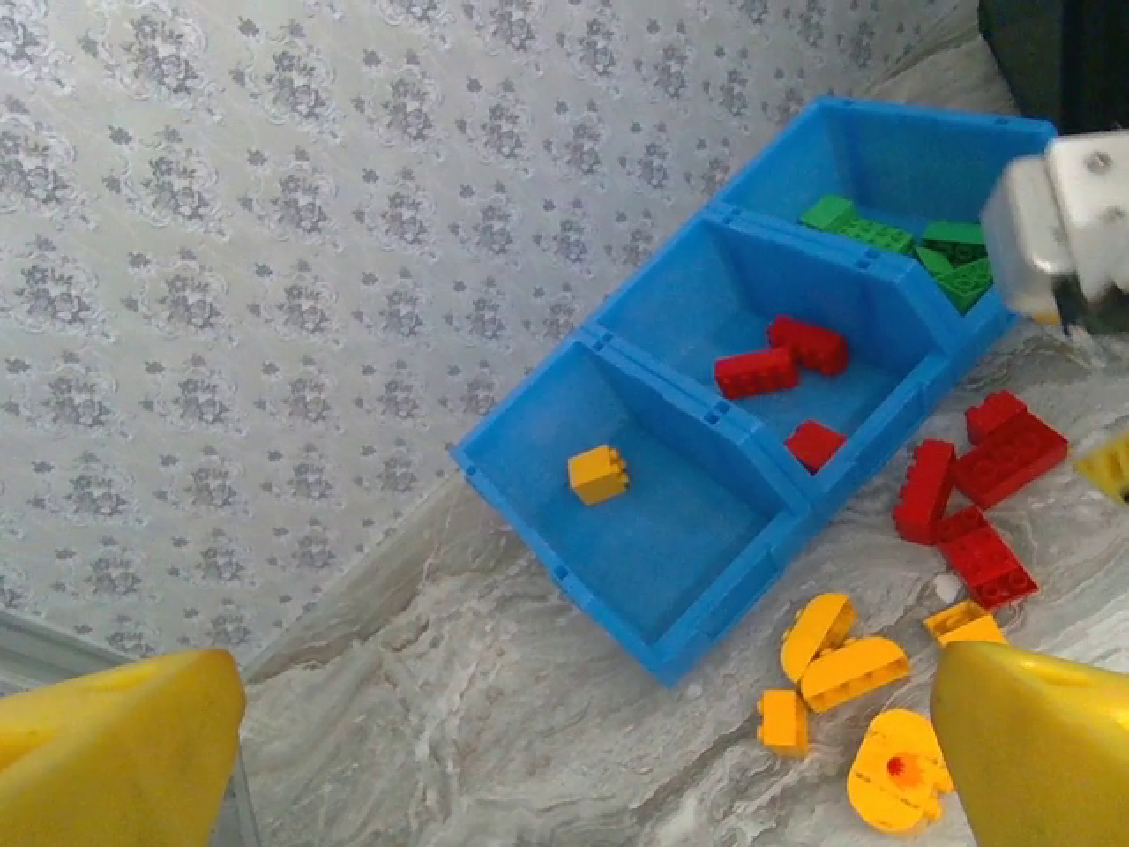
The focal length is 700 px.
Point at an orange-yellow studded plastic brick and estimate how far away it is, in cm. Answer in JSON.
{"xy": [868, 662], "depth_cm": 40.6}
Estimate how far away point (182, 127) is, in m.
0.489
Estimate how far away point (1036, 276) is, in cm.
19.2
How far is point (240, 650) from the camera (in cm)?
72.0
